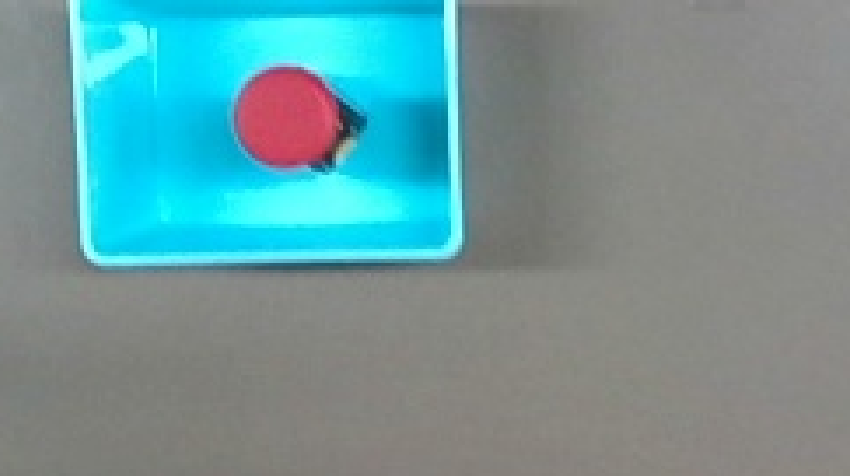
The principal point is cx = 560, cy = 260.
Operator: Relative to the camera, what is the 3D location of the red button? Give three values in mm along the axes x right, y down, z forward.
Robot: (-102, -53, 504)
